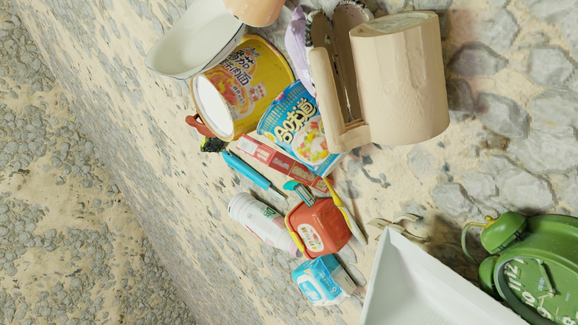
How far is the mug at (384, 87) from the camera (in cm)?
39.2
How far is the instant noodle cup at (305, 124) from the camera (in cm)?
55.1
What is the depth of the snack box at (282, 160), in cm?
61.7
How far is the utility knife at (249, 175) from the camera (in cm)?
85.3
